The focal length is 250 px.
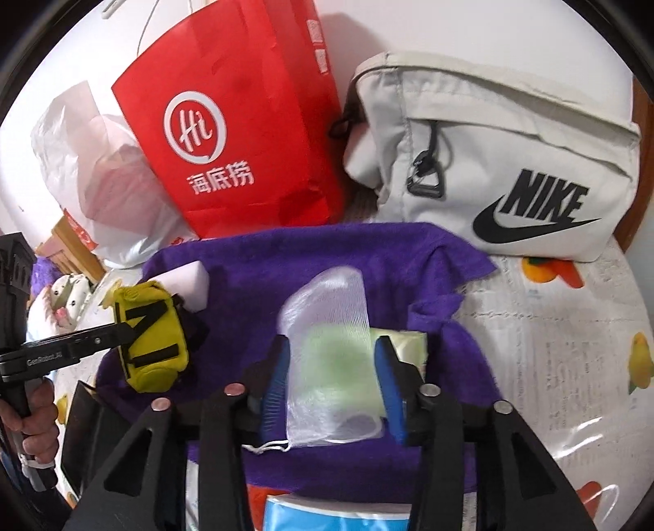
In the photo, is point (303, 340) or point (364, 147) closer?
point (303, 340)

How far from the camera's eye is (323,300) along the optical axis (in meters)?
0.166

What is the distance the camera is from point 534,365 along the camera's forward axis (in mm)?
141

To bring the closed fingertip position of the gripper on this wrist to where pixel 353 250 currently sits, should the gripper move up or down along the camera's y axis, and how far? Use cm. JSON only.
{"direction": "up", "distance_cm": 6.1}

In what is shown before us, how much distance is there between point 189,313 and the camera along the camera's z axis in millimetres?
210

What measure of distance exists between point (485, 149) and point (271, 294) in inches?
8.83

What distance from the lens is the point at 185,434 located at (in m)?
0.062

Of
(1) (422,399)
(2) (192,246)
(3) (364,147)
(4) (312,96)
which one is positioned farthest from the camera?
(2) (192,246)

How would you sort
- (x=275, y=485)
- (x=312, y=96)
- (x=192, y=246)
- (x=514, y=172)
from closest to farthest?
(x=275, y=485) < (x=514, y=172) < (x=312, y=96) < (x=192, y=246)

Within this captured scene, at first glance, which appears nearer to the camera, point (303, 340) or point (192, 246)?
point (303, 340)

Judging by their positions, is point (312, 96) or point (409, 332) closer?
point (409, 332)

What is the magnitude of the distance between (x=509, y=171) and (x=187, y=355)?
1.002 feet

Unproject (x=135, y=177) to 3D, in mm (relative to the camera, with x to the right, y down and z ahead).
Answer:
(-288, -147, 260)

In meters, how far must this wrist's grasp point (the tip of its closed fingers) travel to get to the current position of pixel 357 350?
0.022

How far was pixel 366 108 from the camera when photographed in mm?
174

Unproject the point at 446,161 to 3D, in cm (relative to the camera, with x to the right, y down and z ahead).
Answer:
(9.0, -9.2, 16.8)

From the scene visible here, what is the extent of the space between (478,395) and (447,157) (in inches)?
6.73

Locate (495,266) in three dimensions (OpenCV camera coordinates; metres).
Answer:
(0.144, -0.011, 0.189)

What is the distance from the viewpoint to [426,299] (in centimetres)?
16.5

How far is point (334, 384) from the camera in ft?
0.459

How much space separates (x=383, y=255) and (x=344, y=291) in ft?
0.248

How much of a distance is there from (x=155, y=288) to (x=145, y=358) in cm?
7.3

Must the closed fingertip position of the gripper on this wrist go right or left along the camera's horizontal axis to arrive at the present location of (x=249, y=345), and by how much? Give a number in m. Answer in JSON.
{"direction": "left", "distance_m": 0.073}

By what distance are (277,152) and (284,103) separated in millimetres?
48

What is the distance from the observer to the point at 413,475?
0.113 metres

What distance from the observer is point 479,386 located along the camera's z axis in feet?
0.403

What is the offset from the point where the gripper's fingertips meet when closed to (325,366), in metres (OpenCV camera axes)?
(-0.005, 0.018, 0.019)
